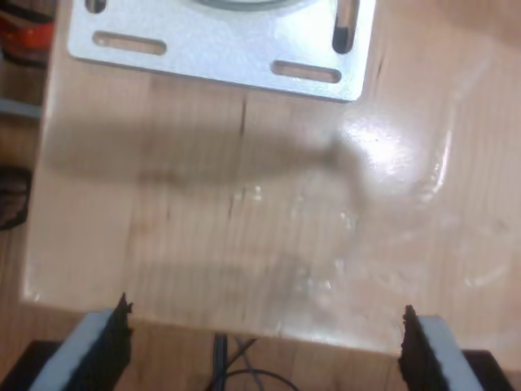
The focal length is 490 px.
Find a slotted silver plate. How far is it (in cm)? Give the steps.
Pixel: (220, 49)
Opposite edges: (67, 50), (368, 50)
Size in pixels = 368 − 67 = 301 px
Real size ≈ 12.2 cm
Distance from the camera = focal length × real size ÷ size in pixels = 490 × 12.2 ÷ 301 = 19.9 cm
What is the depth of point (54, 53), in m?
0.204
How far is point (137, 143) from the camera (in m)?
0.209
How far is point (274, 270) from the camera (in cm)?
21.7
